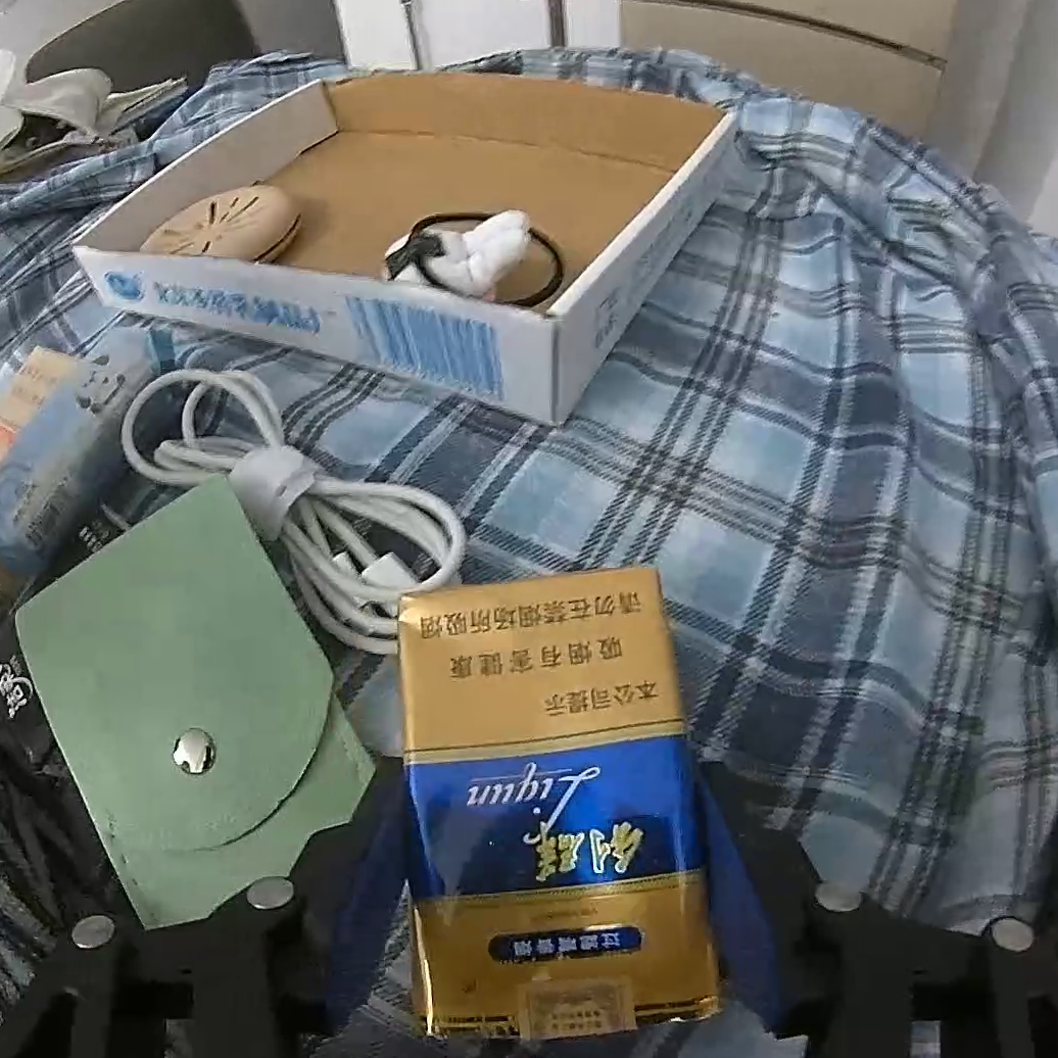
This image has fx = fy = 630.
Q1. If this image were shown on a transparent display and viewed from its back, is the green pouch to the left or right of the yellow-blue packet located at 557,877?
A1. right

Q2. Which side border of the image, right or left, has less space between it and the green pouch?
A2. left

